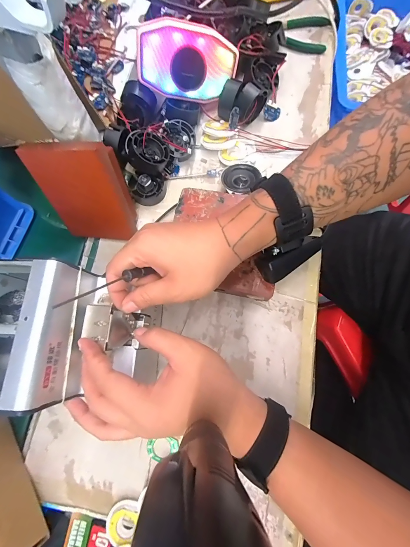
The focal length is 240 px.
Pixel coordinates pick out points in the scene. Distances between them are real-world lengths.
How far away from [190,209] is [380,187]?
0.209 meters

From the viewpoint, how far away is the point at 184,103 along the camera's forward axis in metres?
0.397

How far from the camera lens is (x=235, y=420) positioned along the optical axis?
0.681ft

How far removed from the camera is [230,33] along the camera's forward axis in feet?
1.363

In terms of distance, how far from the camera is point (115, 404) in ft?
0.665

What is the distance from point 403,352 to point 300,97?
1.388 ft

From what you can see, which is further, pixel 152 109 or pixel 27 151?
pixel 152 109

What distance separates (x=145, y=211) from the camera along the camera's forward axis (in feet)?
1.252

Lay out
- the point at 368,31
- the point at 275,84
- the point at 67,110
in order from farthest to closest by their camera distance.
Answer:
1. the point at 368,31
2. the point at 275,84
3. the point at 67,110

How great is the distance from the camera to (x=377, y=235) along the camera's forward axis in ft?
1.379

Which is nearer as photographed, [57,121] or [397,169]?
[397,169]

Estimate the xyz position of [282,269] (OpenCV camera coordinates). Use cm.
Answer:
(8.4, -0.4, 26.6)

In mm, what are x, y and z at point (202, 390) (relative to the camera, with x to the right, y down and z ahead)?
(-2, 100, 209)

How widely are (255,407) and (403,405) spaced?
0.914ft

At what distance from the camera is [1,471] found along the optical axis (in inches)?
10.66

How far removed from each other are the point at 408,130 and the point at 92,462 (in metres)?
0.469

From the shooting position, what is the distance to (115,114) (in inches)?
15.11

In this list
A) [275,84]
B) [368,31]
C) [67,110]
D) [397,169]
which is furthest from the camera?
[368,31]

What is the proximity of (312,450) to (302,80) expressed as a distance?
0.522 m

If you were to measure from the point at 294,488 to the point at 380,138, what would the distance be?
11.15 inches

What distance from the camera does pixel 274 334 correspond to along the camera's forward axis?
31.6 cm

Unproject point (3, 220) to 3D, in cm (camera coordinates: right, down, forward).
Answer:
(-31.2, -8.2, 37.6)

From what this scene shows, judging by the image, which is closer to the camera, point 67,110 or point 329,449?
point 329,449
